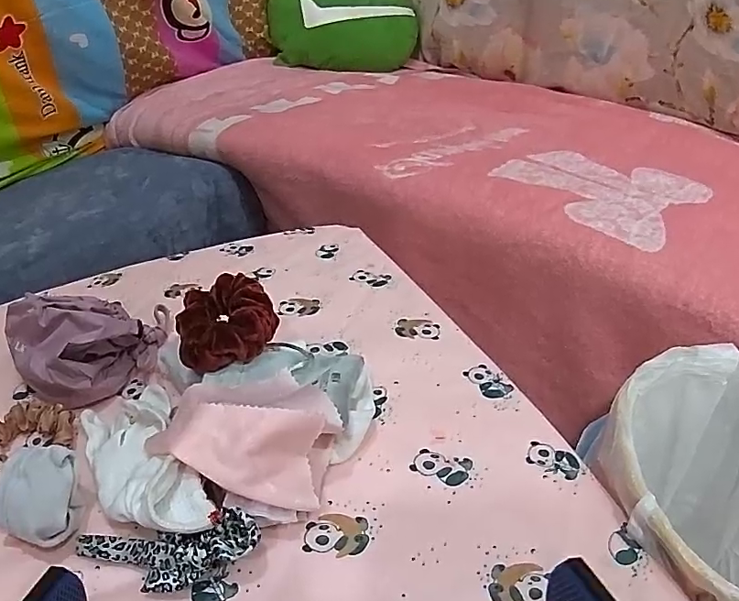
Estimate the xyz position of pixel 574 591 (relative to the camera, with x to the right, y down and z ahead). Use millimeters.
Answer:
(40, 53, 92)

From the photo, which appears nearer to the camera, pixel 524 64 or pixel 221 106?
pixel 221 106

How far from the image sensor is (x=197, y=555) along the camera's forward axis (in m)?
0.24

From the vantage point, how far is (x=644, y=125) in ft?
2.83

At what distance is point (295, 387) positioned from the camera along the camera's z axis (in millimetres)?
322

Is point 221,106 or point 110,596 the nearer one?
point 110,596

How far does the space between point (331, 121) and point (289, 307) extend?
1.433 feet

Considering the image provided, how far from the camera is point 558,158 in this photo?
676 millimetres

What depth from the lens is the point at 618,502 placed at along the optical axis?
293 mm

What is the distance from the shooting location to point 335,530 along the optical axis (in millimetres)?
279

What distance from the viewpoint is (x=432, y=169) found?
62.2 centimetres

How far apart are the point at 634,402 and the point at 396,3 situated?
1.18 metres

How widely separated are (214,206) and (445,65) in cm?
73.7

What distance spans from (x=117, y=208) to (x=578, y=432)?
0.66 m

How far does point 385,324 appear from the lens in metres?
0.44

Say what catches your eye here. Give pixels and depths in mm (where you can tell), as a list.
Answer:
- leopard-print band (168, 557)
- dark red scrunchie (227, 325): 330 mm
- pink cloth (255, 453): 266 mm
- mauve pouch (73, 348): 345 mm

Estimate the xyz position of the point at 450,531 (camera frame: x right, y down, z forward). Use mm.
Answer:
(44, 120, 277)

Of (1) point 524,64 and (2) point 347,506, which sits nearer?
(2) point 347,506
